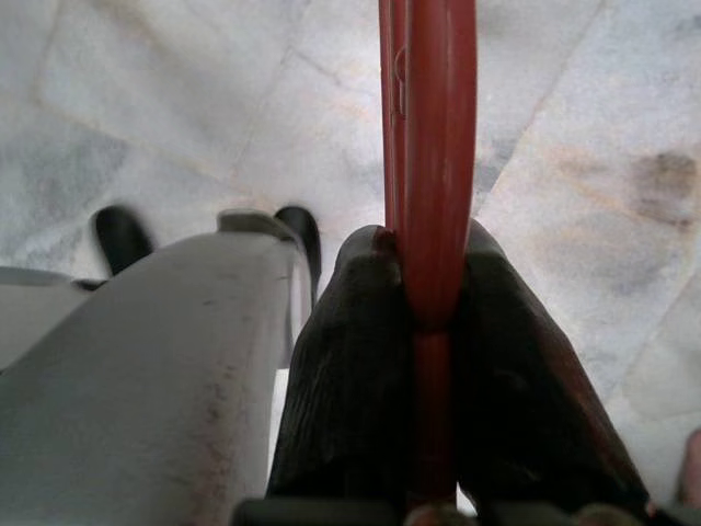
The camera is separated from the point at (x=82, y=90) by 0.580 m.
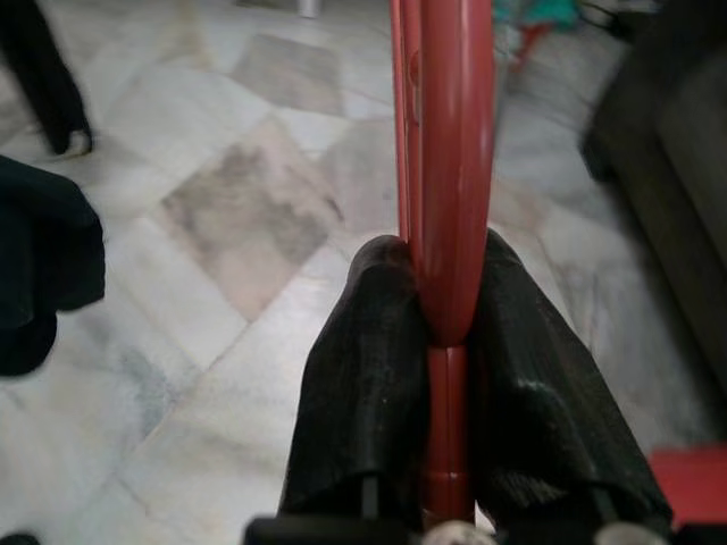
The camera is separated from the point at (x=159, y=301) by 0.819 m.
